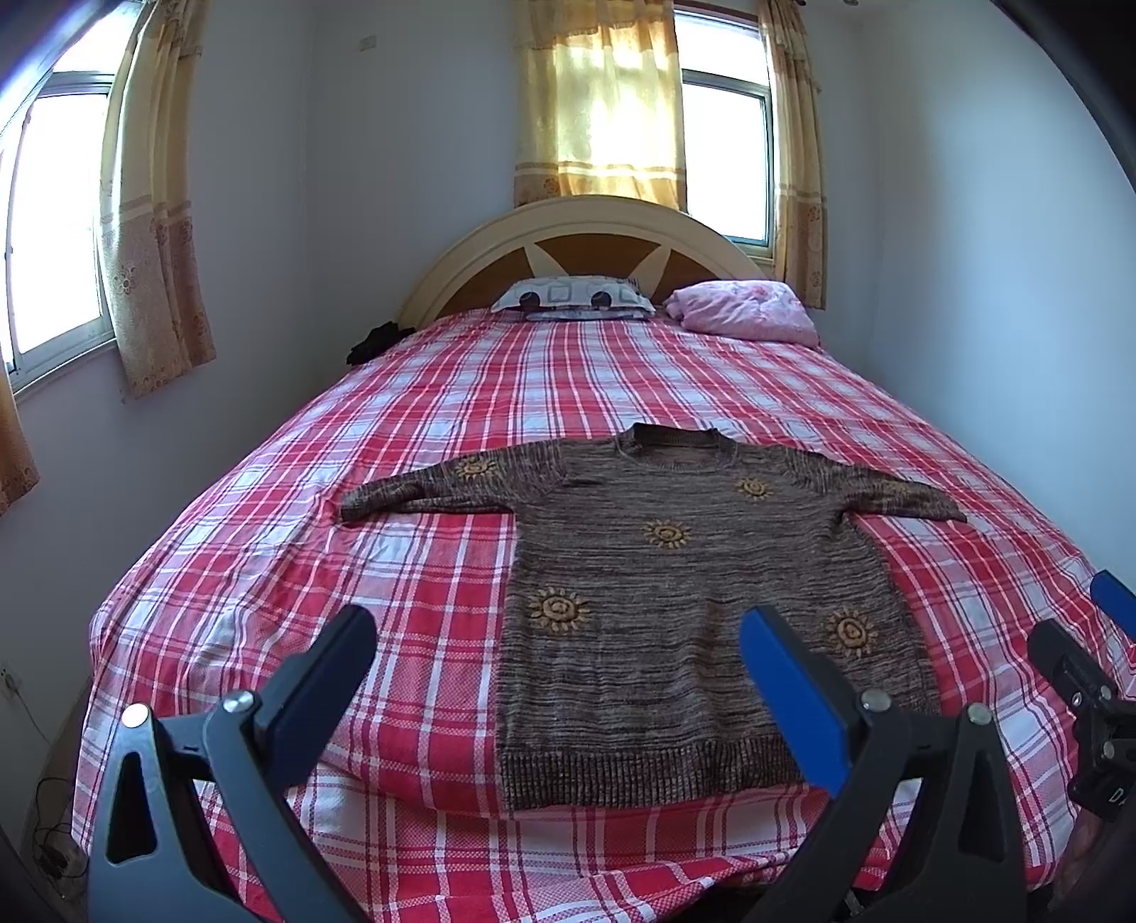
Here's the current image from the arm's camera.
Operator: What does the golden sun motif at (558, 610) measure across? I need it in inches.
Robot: ~2.0 inches.
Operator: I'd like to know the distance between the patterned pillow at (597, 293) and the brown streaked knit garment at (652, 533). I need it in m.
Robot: ~1.351 meters.
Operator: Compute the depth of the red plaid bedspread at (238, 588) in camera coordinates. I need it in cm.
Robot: ~36.7 centimeters.
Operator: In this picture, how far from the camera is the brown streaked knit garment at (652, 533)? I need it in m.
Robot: ~0.460 meters.
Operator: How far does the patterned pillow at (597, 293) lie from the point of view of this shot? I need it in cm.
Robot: ~155.8 centimeters.
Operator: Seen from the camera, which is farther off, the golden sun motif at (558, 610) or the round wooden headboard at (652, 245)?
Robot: The round wooden headboard.
